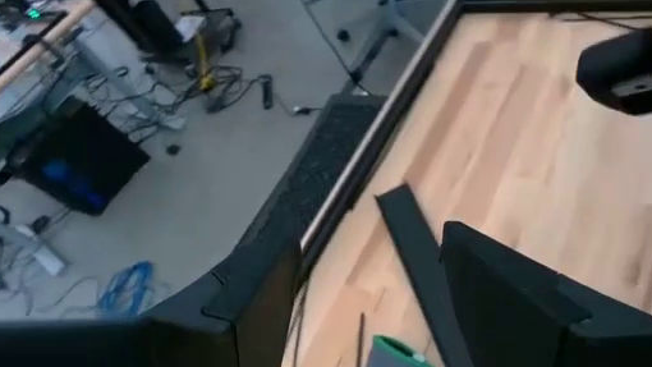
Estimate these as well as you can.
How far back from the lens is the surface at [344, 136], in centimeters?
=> Estimated at 108.4cm.
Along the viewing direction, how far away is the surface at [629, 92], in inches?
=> Approximately 9.1in.
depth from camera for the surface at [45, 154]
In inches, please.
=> Depth: 85.0in.
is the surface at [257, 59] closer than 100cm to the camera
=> no
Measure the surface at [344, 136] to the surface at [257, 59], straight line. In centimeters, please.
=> They're about 182.6cm apart.
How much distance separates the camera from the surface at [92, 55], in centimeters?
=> The surface at [92, 55] sits about 241.9cm away.
